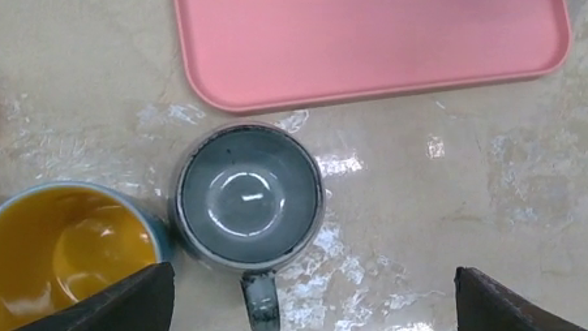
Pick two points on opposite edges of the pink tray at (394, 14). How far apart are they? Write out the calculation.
Physical size: about 30.8 cm
Opposite edges: (178, 18), (565, 9)
Size in the image = sqrt((565 - 178)^2 + (18 - 9)^2) = 387 px
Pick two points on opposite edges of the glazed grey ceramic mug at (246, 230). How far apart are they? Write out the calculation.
Physical size: about 7.8 cm
Opposite edges: (206, 262), (320, 173)
Size in the image = sqrt((320 - 206)^2 + (262 - 173)^2) = 145 px
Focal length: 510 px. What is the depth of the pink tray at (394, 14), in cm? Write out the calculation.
Distance = focal length * physical size / size in the image = 510 * 30.8 / 387 = 40.6 cm
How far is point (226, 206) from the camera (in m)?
0.354
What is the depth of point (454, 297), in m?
0.392
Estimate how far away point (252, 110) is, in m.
0.357
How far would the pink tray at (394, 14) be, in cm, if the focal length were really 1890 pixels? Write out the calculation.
Distance = focal length * physical size / size in the image = 1890 * 30.8 / 387 = 150.4 cm
